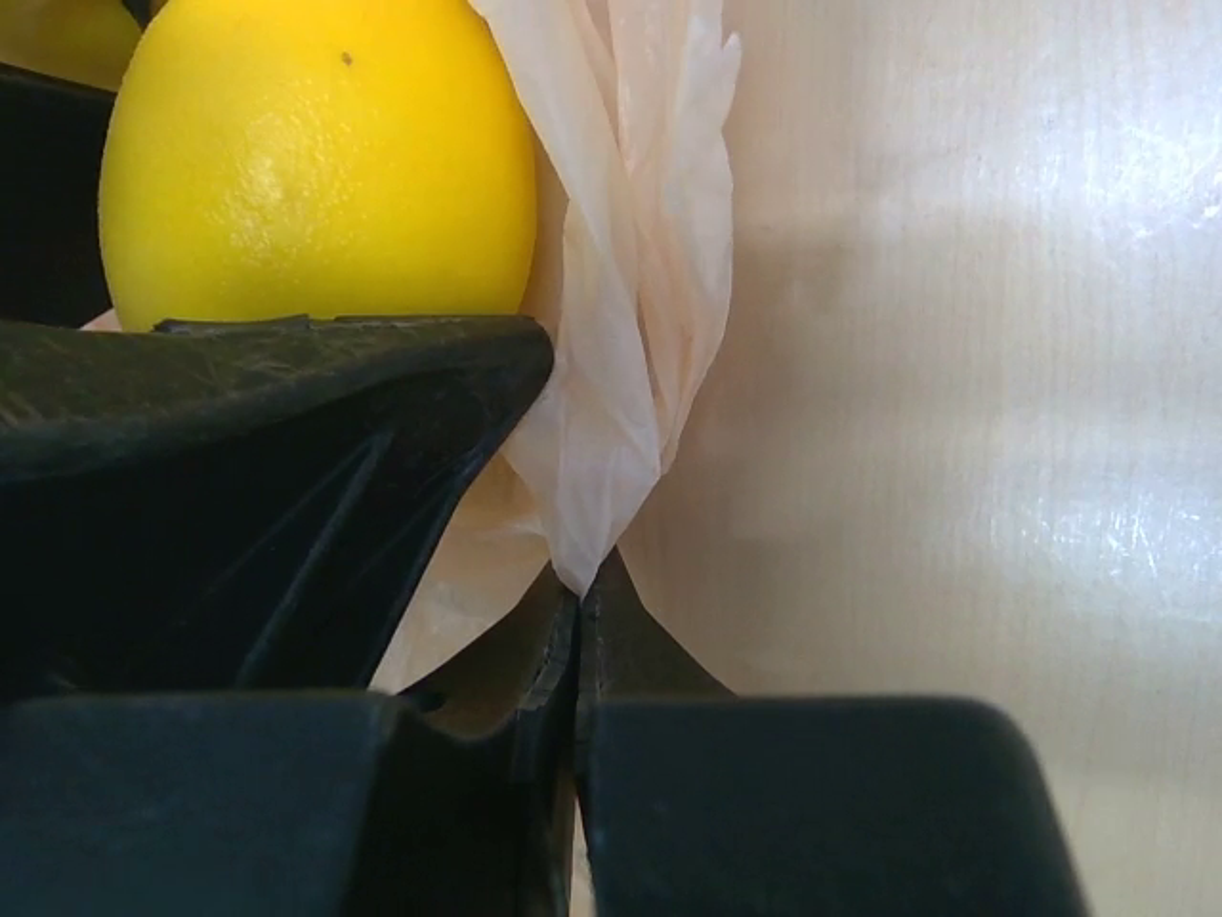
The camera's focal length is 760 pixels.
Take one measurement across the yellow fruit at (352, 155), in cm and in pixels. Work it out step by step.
Actual size ≈ 6.1 cm
Opposite edges: (103, 167), (530, 147)
Size in the image = √((530 - 103)² + (167 - 147)²) = 427 px
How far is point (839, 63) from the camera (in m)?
0.124
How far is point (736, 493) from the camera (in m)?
0.148
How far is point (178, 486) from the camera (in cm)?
7.0
